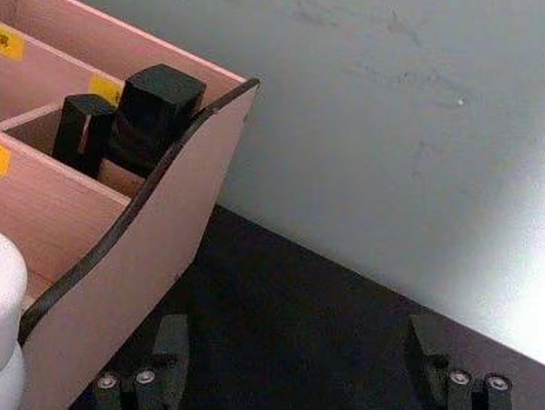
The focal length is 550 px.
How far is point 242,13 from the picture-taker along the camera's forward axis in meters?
0.391

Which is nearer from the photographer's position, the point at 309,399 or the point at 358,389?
the point at 309,399

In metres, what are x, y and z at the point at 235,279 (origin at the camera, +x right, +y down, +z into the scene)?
(-0.025, 0.050, 0.377)

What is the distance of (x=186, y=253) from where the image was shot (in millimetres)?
344

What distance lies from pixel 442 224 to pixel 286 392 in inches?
7.29

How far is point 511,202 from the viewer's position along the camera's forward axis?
39.7cm

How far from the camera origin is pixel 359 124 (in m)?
0.403

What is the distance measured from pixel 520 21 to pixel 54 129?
11.61 inches

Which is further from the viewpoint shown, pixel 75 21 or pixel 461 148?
pixel 461 148

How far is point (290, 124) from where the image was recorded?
0.418 m

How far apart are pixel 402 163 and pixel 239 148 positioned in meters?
0.129

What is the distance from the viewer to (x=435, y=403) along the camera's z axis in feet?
0.458

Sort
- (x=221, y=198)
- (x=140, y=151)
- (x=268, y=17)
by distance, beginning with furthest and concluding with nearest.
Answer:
(x=221, y=198) → (x=268, y=17) → (x=140, y=151)

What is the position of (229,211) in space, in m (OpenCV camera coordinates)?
(-0.035, 0.005, 0.447)

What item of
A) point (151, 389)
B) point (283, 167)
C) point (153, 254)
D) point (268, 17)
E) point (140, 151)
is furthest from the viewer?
point (283, 167)

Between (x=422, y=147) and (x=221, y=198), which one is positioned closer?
(x=422, y=147)

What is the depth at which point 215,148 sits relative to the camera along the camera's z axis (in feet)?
0.942

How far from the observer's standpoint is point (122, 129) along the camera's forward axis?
23.6cm

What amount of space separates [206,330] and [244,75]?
19.3 cm

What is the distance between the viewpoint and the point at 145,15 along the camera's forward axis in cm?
41.3

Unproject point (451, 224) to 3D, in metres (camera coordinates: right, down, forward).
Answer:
(0.137, 0.014, 0.416)

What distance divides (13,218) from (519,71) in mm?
319

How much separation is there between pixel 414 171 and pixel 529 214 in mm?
87
